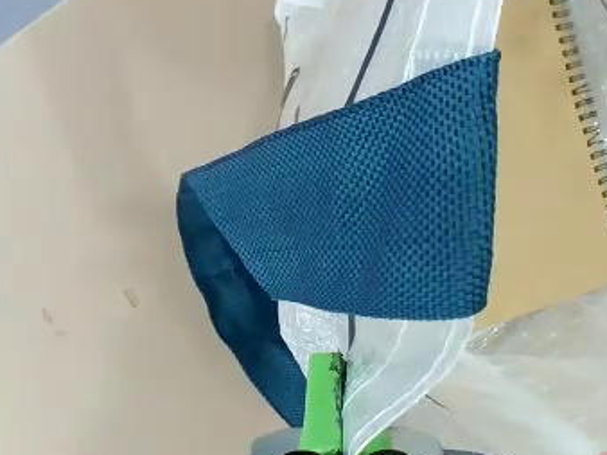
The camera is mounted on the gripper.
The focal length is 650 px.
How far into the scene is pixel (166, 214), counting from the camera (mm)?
400 millimetres

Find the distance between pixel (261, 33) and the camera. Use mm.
397 millimetres

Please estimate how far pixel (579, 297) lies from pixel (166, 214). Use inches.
10.0 inches

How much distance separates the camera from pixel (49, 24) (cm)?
40.0 centimetres

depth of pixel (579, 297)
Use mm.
353 millimetres

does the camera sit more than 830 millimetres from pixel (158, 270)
No

